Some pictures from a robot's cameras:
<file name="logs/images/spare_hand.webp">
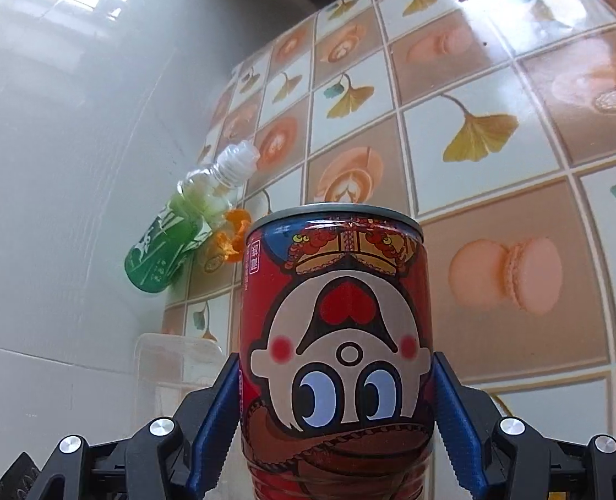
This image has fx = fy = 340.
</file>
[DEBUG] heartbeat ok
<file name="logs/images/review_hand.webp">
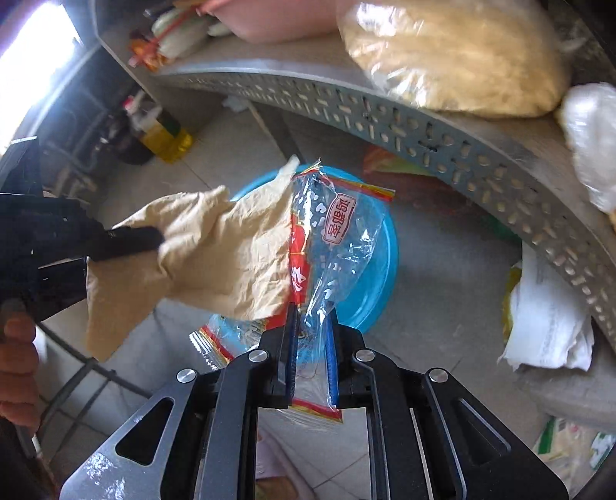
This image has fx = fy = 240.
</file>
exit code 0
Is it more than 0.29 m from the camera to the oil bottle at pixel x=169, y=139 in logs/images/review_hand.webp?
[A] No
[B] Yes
B
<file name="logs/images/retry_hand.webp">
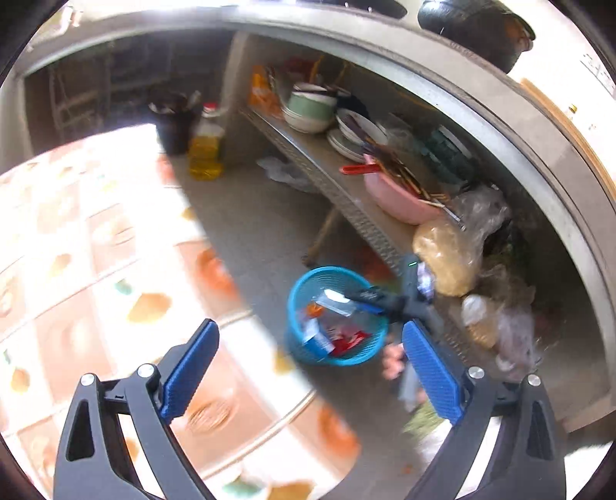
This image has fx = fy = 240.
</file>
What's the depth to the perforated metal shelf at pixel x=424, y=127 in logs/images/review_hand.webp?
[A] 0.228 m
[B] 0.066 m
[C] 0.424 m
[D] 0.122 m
D
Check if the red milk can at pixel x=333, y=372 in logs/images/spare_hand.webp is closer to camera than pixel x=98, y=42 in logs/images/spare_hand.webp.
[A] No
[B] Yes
B
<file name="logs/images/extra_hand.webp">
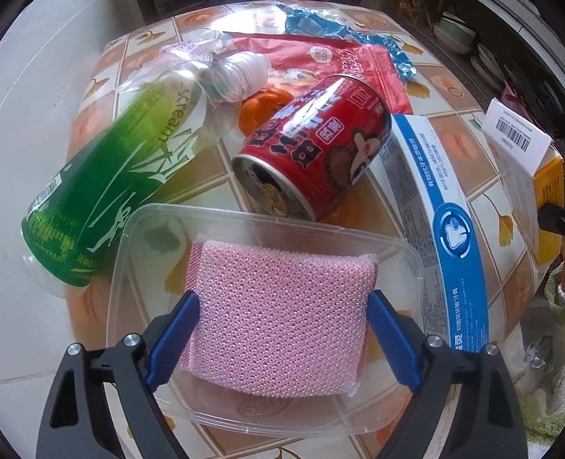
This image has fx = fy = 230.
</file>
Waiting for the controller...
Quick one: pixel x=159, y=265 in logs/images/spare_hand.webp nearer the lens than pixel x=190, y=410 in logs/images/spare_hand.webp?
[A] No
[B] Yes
A
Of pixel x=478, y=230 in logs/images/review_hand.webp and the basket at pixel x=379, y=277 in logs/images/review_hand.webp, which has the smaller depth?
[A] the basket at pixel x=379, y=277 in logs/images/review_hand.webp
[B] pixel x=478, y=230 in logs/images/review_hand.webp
A
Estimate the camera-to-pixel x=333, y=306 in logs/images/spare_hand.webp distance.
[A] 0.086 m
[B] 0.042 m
A
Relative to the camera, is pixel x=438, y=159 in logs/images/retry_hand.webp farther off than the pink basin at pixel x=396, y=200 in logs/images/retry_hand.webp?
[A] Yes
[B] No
A
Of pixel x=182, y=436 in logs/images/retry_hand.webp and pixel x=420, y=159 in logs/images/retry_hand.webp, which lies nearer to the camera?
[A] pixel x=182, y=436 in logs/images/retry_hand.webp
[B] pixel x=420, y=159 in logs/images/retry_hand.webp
A
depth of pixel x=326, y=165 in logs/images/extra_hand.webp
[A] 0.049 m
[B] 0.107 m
B
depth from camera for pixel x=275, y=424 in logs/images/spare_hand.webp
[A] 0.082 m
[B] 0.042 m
A
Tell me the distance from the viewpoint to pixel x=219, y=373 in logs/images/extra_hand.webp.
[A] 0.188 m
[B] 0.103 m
B
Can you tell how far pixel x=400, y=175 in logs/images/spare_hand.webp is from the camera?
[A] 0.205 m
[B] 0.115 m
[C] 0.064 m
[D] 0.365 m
A
